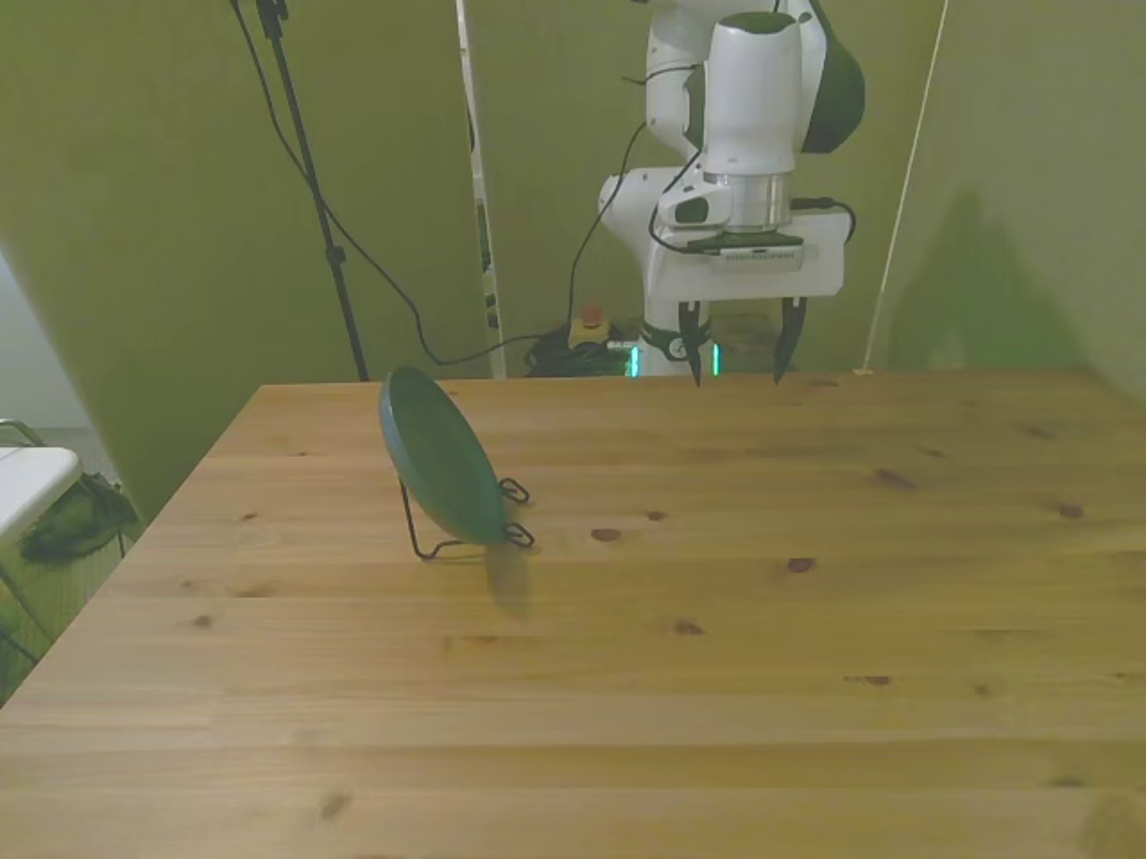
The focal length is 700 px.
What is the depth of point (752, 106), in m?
0.61
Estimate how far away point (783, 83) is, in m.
0.60
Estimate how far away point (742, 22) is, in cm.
59.9
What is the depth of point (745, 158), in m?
0.63
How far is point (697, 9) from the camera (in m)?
0.81
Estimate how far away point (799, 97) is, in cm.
61.8
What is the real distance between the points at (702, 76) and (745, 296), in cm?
21.3
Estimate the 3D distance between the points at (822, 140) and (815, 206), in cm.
8.0
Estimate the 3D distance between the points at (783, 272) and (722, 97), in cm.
17.7
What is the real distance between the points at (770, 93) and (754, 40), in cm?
4.5
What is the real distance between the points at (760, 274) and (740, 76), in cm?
18.4
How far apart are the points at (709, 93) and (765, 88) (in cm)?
5.2
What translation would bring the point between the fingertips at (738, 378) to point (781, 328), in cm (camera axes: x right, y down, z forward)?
3.6, -5.0, -4.0
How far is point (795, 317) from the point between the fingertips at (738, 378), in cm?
9.0
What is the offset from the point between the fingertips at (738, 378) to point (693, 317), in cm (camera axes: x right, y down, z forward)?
-5.7, -6.0, -4.2
